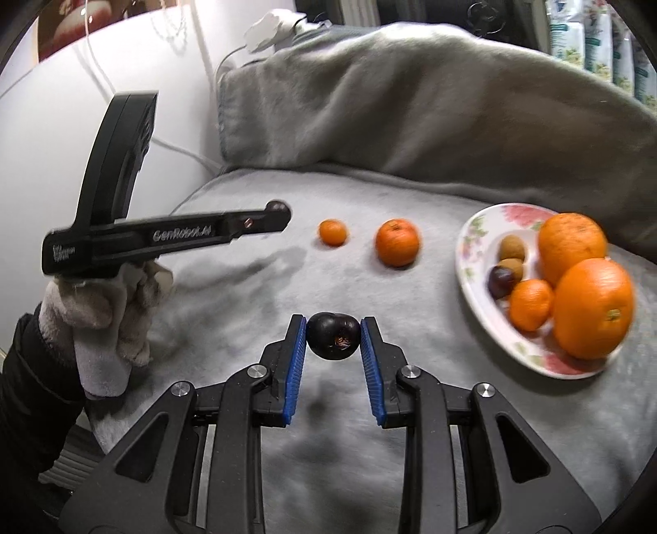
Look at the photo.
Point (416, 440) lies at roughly 5.1 centimeters from the camera.
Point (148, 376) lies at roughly 16.3 centimeters from the camera.
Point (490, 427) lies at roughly 4.9 centimeters from the camera.
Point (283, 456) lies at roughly 11.6 centimeters from the camera.
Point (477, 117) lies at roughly 20.4 centimeters from the camera.
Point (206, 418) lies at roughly 6.5 centimeters from the camera.
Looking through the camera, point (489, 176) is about 24.9 centimeters away.
